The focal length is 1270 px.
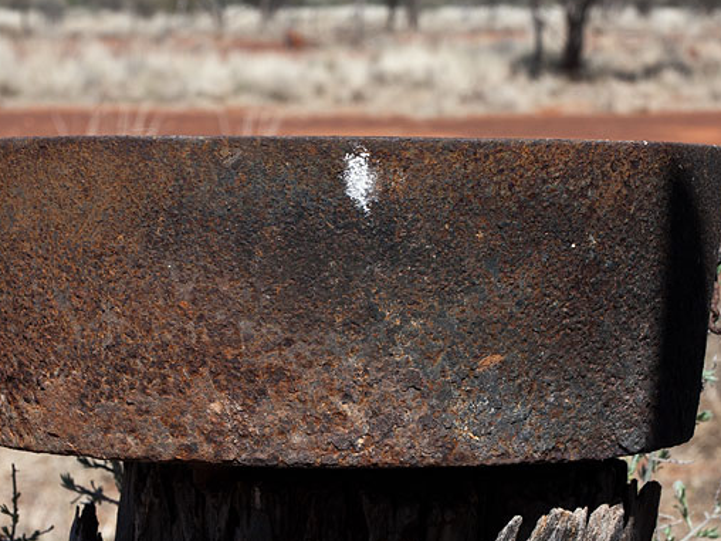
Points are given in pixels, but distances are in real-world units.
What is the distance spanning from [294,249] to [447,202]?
135 millimetres

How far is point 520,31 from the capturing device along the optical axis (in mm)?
35383

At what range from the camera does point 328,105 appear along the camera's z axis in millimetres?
18837

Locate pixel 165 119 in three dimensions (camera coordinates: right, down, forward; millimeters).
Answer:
(-2535, -1954, 16448)

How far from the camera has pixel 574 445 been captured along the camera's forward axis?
3.85ft

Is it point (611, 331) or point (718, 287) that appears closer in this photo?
point (611, 331)

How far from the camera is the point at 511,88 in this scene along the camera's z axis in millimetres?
20199

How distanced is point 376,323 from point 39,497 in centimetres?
291

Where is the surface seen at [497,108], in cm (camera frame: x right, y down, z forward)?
(200, -236, 1860)

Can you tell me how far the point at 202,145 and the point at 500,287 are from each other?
0.93ft

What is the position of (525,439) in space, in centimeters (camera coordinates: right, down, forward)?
(15, 15, 115)

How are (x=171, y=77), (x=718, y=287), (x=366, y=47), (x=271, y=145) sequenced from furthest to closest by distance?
(x=366, y=47), (x=171, y=77), (x=718, y=287), (x=271, y=145)

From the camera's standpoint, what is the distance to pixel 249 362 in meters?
1.11

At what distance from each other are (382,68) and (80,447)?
20.7 metres

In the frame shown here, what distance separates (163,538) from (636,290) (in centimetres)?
55

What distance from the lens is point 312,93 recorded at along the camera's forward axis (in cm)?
1969

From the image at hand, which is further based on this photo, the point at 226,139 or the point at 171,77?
the point at 171,77

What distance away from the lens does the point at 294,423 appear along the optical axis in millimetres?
1118

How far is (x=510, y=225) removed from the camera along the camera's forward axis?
3.56 ft

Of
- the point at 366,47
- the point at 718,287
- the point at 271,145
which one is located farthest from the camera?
the point at 366,47

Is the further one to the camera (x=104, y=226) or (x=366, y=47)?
(x=366, y=47)

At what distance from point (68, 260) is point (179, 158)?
0.15m

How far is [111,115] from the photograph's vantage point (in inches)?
627
